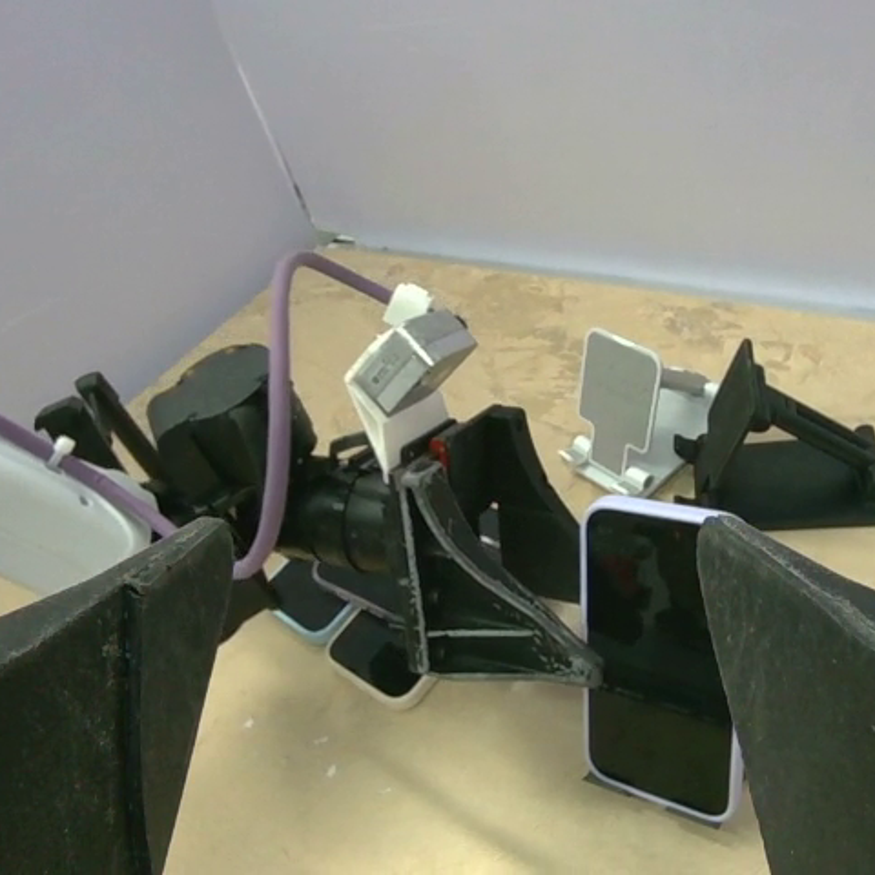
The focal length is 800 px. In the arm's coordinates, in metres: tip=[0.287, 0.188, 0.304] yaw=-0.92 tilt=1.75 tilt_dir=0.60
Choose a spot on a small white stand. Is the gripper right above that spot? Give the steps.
Small white stand: pixel (624, 398)
Spot straight below the gripper: below the image
Gap right in the image ≈ 0.037 m
Gap up in the image ≈ 0.303 m
Image right, in the arm's axes = (cos(yaw), sin(yaw)) = (cos(-0.92), sin(-0.92)) = (0.606, -0.796)
Image up, in the arm's axes = (-sin(yaw), cos(yaw)) = (0.796, 0.606)
Move = gap right · image right + gap up · image up = 0.037 · (0.606, -0.796) + 0.303 · (0.796, 0.606) = (0.264, 0.154) m
New position = tip + move = (0.287, 0.188) + (0.264, 0.154) = (0.551, 0.342) m
Distance to move = √(0.264² + 0.154²) = 0.306 m
Lined up (within 0.02 m)? 0.306 ≥ 0.02, so no
